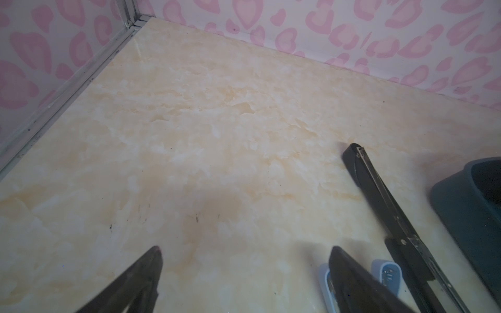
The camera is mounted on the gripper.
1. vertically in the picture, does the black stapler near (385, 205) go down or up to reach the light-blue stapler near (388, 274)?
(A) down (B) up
A
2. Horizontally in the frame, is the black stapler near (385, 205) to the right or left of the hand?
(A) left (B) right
B
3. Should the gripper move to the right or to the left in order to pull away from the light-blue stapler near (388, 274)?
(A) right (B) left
B
